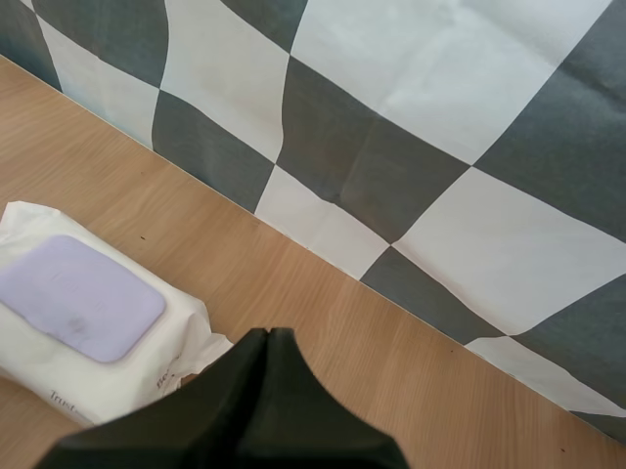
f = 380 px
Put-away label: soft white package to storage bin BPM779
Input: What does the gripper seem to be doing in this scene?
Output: It seems to be reaching towards the soft white package on the table.
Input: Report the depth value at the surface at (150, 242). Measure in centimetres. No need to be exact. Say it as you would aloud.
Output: forty-one centimetres
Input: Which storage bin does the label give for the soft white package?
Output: Bin BPM779
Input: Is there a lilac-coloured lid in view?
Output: Yes, there is a lilac lid in view.
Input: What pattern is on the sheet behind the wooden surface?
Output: Checkered, dark grey and white
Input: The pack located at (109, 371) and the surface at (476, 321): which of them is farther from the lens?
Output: the surface at (476, 321)
